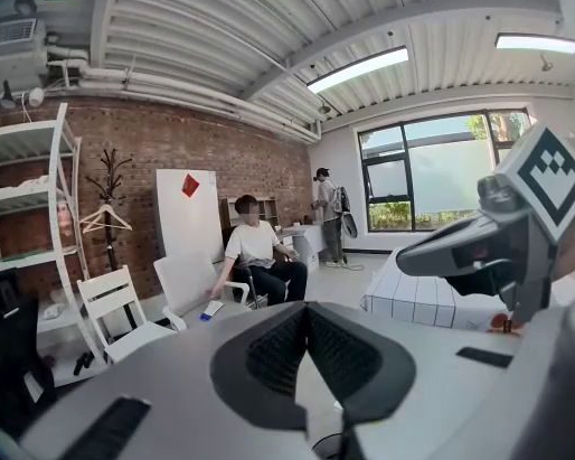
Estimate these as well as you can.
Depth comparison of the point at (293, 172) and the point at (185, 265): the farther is the point at (293, 172).
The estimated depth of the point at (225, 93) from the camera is 1.96 metres.
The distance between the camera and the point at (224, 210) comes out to 2.15 metres.
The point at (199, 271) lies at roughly 1.28 metres from the camera.
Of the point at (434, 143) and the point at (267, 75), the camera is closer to the point at (267, 75).
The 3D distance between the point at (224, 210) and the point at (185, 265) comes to 1.08 metres.
